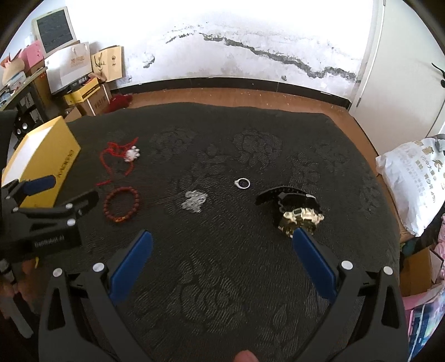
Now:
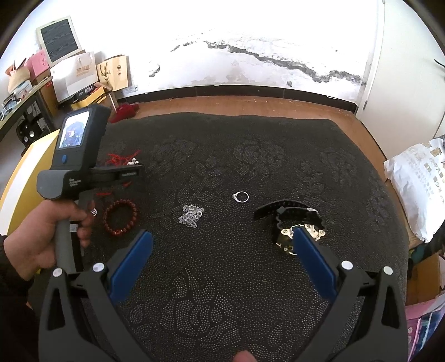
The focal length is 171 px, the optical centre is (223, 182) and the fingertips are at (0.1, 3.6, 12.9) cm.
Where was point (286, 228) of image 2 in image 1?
[288, 212]
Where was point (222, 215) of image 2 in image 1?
[224, 200]
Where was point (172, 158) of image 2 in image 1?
[172, 146]
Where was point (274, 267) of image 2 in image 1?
[276, 250]
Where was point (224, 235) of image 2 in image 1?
[227, 220]
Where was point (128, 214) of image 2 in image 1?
[130, 201]
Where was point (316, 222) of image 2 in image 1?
[315, 207]
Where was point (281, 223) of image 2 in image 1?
[283, 207]
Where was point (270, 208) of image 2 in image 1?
[271, 193]
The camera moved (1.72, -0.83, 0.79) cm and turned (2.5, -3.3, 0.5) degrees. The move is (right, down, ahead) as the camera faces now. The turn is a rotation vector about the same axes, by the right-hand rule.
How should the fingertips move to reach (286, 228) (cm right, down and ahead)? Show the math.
Match in image 1: (288, 212)
Lens distortion: small
Corrected for the turn = (288, 212) rotated by (-2.5, 3.3, -0.5) degrees = (300, 220)
Shift in x = 300 - 286 = 14 px
Pixels from centre = 300 - 223 = 77 px
Depth = (focal length * move right - pixels from centre * move ahead) / shift = (171 * 1.72 - 77 * 0.79) / 14 = (294.12 - 60.83) / 14 = 233.29 / 14 = 16.7 cm
Right of the camera ~ 6.6 cm
Down from the camera ~ 4.9 cm
From the fingertips = (right, down, depth) - fingertips = (6.6, 4.9, 16.7) - (0.1, 3.6, 12.9) = (6.5, 1.3, 3.8) cm
Is that point where the fingertips would close? no
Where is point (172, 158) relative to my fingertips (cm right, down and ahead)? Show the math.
Match in image 1: (172, 146)
Lens distortion: too large to triangulate
Depth by eye ~ 29.5 cm
Right of the camera ~ -9.2 cm
Down from the camera ~ -4.3 cm
From the fingertips = (right, down, depth) - fingertips = (-9.2, -4.3, 29.5) - (0.1, 3.6, 12.9) = (-9.3, -7.9, 16.6) cm
Is that point where the fingertips would close? no
